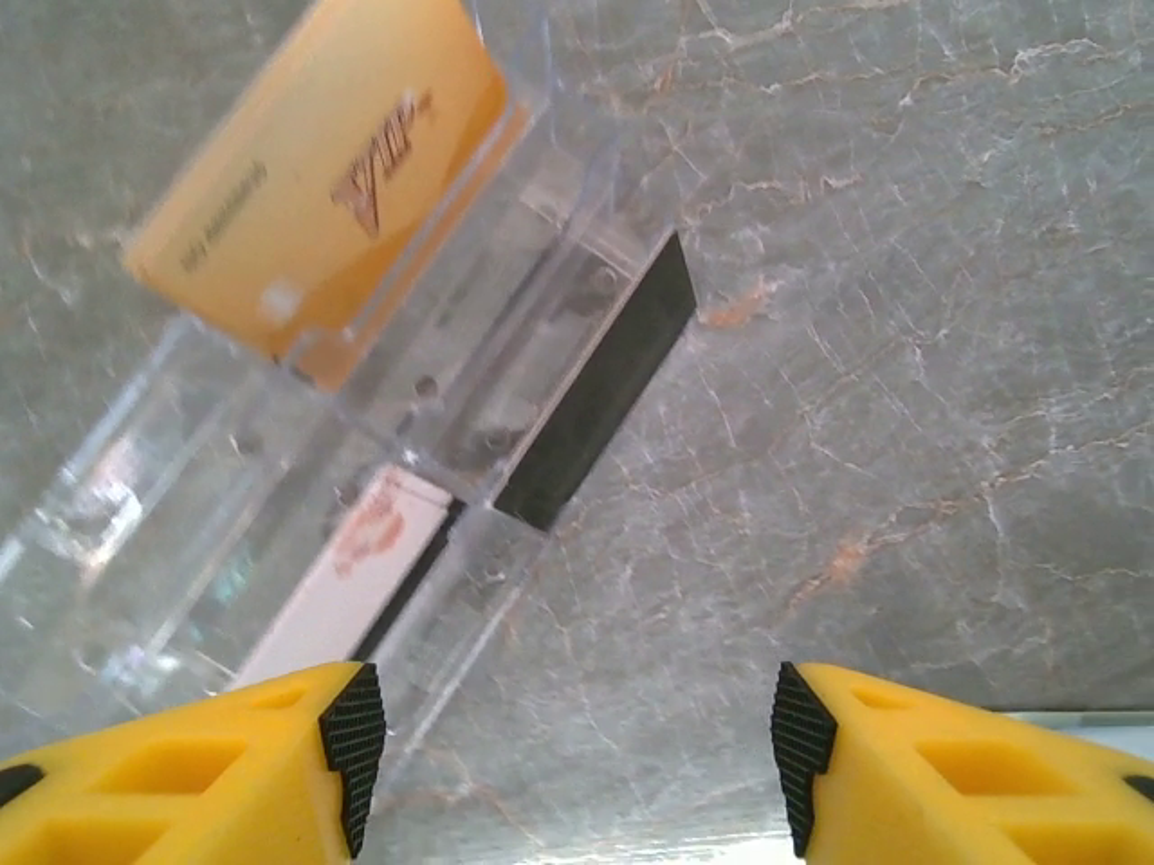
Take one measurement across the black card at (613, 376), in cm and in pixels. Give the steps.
Physical size: about 9.4 cm
Edge pixels: (519, 519), (686, 267)
Apparent size = sqrt((686 - 519)^2 + (519 - 267)^2) = 302 px
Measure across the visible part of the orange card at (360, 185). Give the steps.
Physical size: about 5.5 cm
Edge pixels: (242, 100), (441, 243)
Apparent size = sqrt((441 - 242)^2 + (243 - 100)^2) = 245 px
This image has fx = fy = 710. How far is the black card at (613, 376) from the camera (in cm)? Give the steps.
Distance from the camera = focal length * physical size / apparent size = 710 * 9.4 / 302 = 22.1 cm
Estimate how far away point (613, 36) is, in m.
0.26
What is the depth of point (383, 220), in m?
0.16
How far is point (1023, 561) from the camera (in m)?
0.27
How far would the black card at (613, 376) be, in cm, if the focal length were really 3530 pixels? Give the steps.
Distance from the camera = focal length * physical size / apparent size = 3530 * 9.4 / 302 = 109.9 cm
